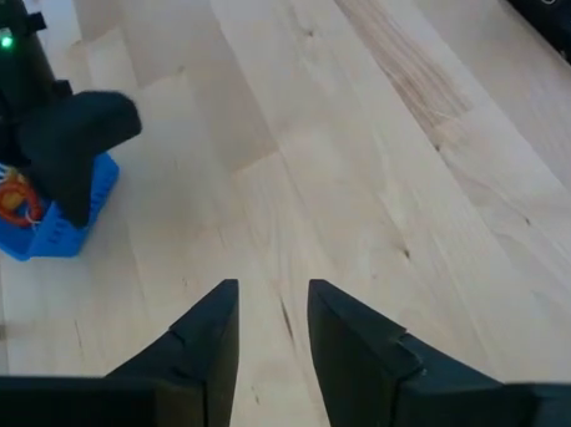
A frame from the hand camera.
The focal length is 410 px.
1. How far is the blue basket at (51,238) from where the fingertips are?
Around 10.5 in
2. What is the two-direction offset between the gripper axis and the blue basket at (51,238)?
Left: 6.2 in / down: 2.5 in
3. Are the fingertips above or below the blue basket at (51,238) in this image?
Below
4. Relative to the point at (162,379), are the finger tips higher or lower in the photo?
Higher
